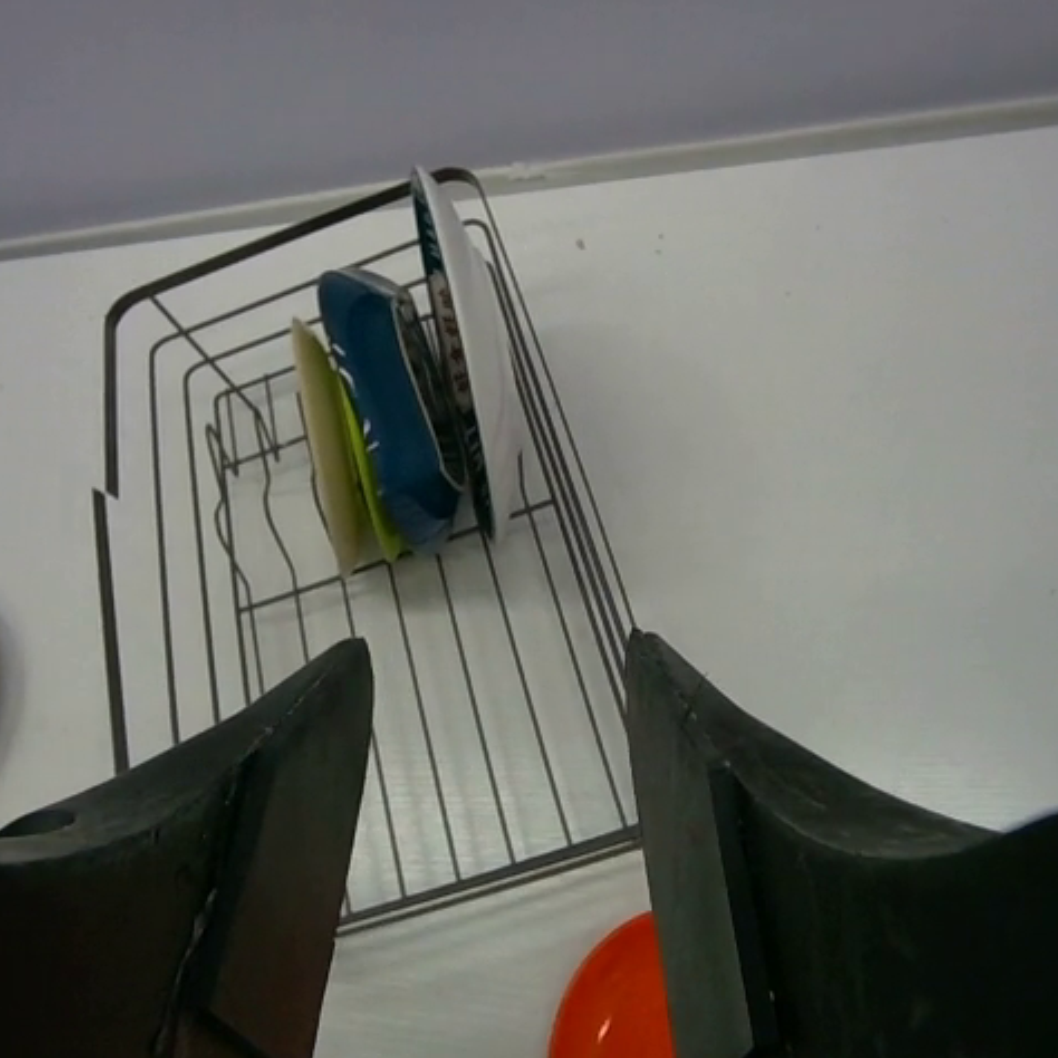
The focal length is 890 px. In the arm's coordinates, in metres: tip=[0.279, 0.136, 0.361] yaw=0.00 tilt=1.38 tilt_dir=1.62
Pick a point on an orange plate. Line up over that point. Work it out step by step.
Orange plate: at (610, 1021)
Where the gripper would land: (686, 892)
Offset right in the picture ≈ -0.041 m
Offset up in the picture ≈ -0.056 m
Picture right, in the arm's axes = (cos(yaw), sin(yaw)) = (cos(0.00), sin(0.00)) = (1.000, 0.000)
Picture up, in the arm's axes = (-sin(yaw), cos(yaw)) = (0.000, 1.000)
Move = offset right × picture right + offset up × picture up = -0.041 × (1.000, 0.000) + (-0.056) × (0.000, 1.000) = (-0.041, -0.056) m
Goal = tip + move = (0.279, 0.136) + (-0.041, -0.056) = (0.238, 0.080) m
Distance to move = √((-0.041)² + (-0.056)²) = 0.069 m
Lined up before moving (within 0.02 m)? 0.069 ≥ 0.02, so no
